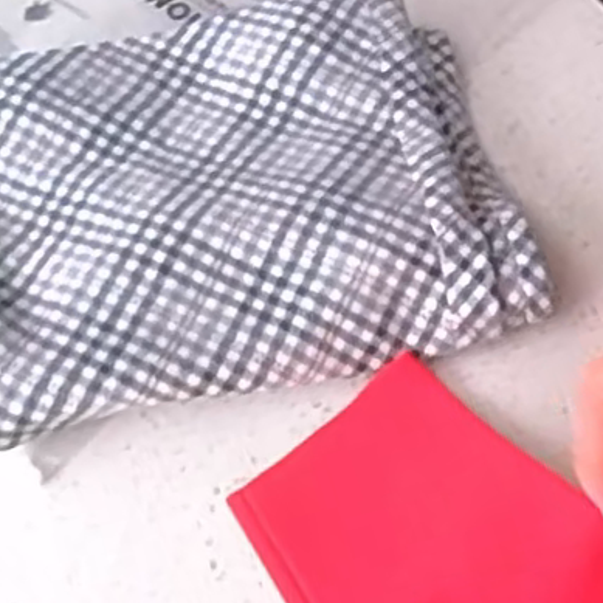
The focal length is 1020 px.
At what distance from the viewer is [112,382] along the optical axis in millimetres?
419

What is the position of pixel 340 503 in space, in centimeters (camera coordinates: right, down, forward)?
(1.5, 8.0, 40.8)

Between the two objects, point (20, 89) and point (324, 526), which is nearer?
point (324, 526)

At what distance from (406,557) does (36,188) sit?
24.7 cm

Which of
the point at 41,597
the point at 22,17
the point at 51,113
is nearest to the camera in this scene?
the point at 41,597

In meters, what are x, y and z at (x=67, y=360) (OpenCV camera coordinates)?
(-0.097, 0.024, 0.422)

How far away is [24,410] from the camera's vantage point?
1.365ft

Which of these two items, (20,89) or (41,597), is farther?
(20,89)

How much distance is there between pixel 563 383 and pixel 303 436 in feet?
0.38

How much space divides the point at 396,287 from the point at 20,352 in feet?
0.53

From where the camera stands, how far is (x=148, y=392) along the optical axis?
42.2cm

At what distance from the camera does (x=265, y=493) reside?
1.385 ft

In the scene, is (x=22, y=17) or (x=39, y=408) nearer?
(x=39, y=408)

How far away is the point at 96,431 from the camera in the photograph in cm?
44.4

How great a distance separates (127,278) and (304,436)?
102 millimetres

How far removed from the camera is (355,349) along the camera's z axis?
0.44m

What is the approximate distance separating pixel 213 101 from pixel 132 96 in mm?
41

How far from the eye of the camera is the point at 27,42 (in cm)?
60.3

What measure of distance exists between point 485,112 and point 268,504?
0.24m

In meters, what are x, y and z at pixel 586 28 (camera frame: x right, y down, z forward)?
(0.157, -0.150, 0.555)

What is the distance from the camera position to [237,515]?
1.378 feet

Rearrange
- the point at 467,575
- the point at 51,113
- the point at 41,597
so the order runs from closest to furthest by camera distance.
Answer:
1. the point at 467,575
2. the point at 41,597
3. the point at 51,113

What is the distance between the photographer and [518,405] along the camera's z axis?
43.7 centimetres
